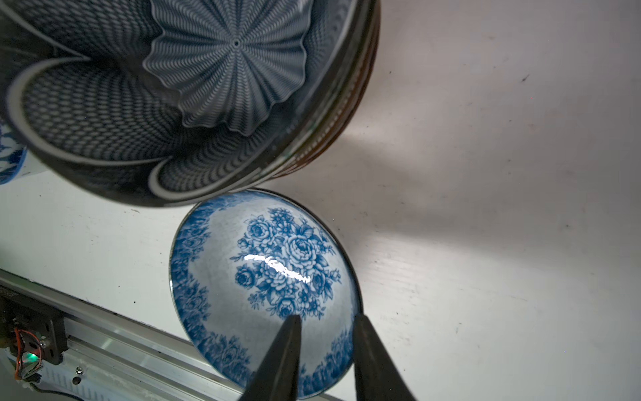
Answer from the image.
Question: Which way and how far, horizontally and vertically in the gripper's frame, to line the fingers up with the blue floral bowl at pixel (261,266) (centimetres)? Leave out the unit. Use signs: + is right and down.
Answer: (-4.7, 3.1)

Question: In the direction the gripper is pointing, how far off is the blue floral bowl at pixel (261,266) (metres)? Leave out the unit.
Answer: 0.069

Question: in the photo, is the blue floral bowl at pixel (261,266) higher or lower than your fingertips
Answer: higher

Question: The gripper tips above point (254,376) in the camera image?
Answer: yes

